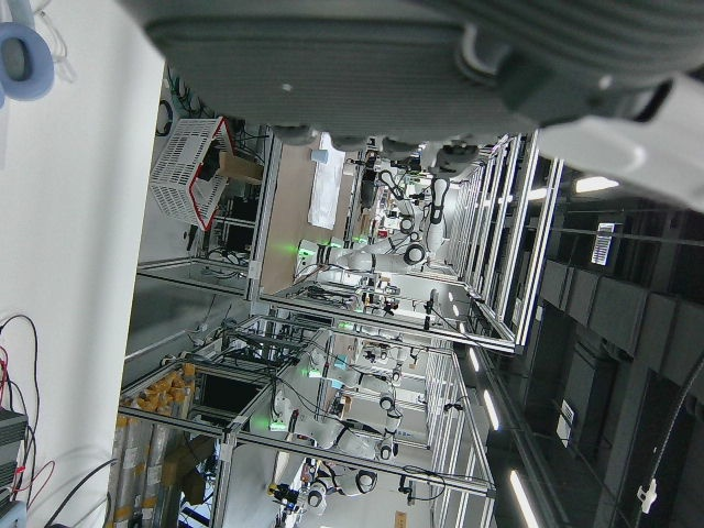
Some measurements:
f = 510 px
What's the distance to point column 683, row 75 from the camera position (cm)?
8.4cm
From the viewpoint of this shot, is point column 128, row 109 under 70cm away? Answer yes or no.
no
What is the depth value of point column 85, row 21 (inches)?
34.7in
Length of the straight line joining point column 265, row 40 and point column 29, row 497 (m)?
1.145m
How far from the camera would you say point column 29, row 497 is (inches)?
37.2in
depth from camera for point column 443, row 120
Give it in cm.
10.7cm
